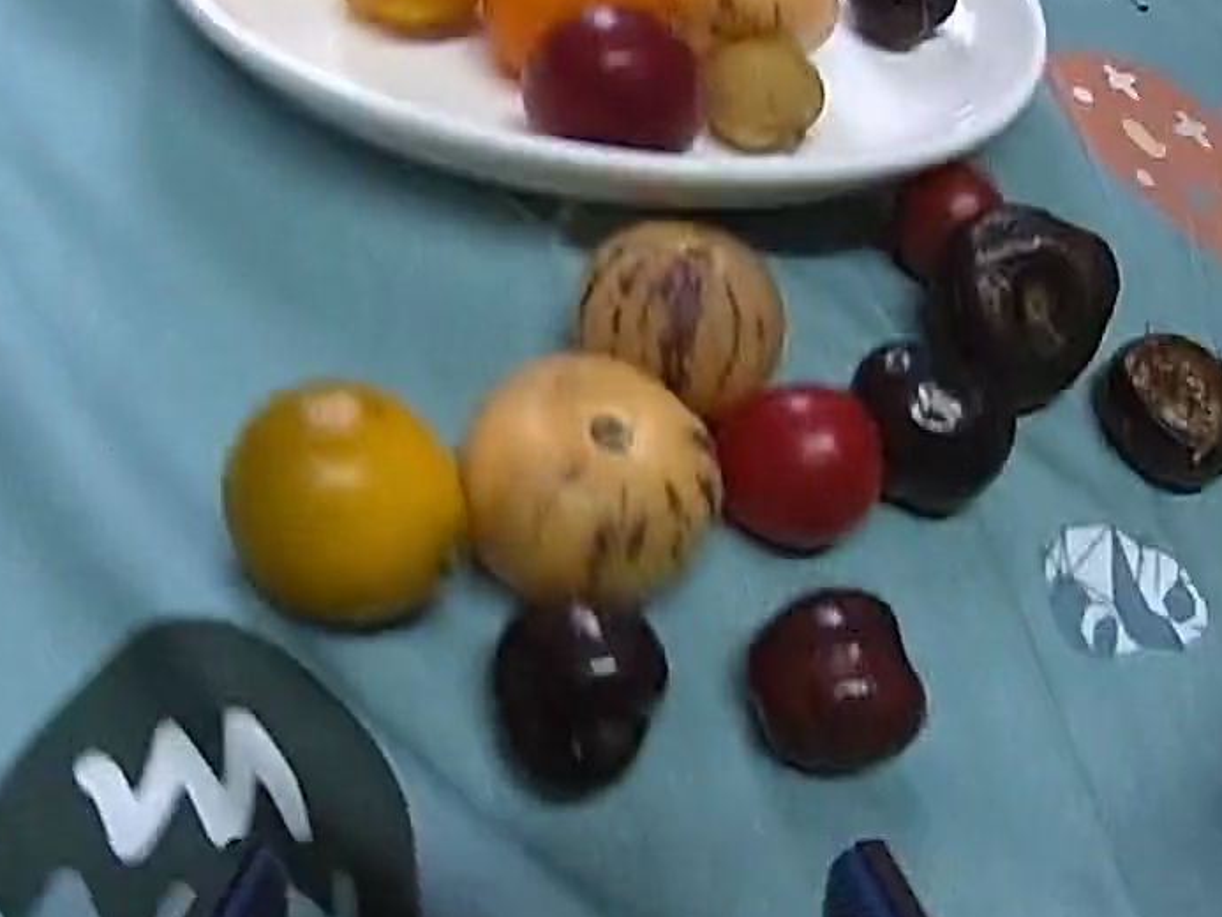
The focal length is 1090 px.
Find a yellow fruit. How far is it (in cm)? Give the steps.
Position in the image: (341, 498)
Edge pixels: (343, 383), (343, 625)
Size in the image = 625 − 383 = 242 px
Actual size ≈ 3.8 cm
Distance = focal length × actual size ÷ size in the image = 1090 × 3.8 ÷ 242 = 17.1 cm
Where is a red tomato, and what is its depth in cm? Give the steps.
Position in the image: (801, 457)
Edge pixels: (792, 387), (810, 550)
Size in the image = √((810 − 792)² + (550 − 387)²) = 164 px
Actual size ≈ 3.0 cm
Distance = focal length × actual size ÷ size in the image = 1090 × 3.0 ÷ 164 = 19.9 cm
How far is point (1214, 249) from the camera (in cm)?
28.2
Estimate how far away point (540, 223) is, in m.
0.231
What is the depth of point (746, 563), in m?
0.203
